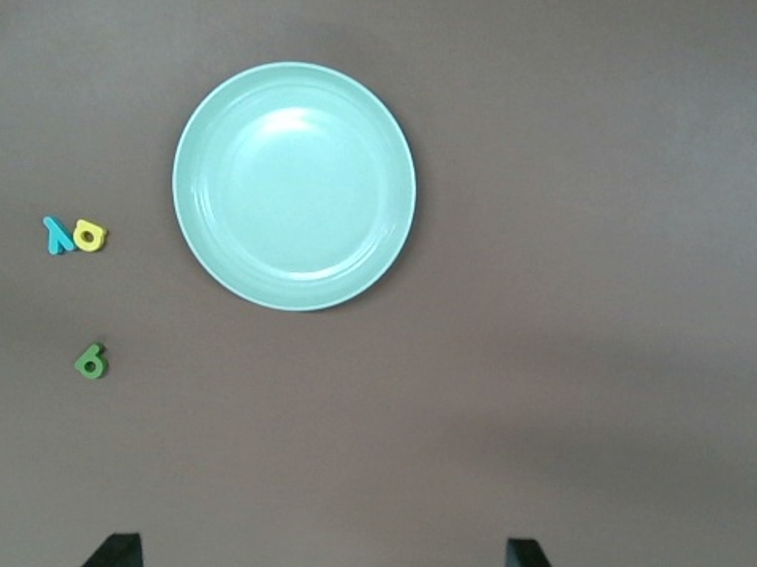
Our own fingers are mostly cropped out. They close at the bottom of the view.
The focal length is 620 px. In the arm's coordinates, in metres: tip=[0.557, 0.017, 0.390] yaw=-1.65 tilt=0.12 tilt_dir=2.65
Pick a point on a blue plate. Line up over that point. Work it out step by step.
Blue plate: at (294, 180)
Where the gripper would land: (375, 294)
Offset right in the image ≈ -0.069 m
Offset up in the image ≈ 0.098 m
Image right, in the arm's axes = (cos(yaw), sin(yaw)) = (cos(-1.65), sin(-1.65)) = (-0.079, -0.997)
Image up, in the arm's axes = (-sin(yaw), cos(yaw)) = (0.997, -0.079)
Move = offset right × image right + offset up × image up = -0.069 × (-0.079, -0.997) + 0.098 × (0.997, -0.079) = (0.103, 0.061) m
New position = tip + move = (0.557, 0.017) + (0.103, 0.061) = (0.660, 0.078) m
Distance to move = √(0.103² + 0.061²) = 0.120 m
Lined up already (within 0.02 m)? 0.120 ≥ 0.02, so no
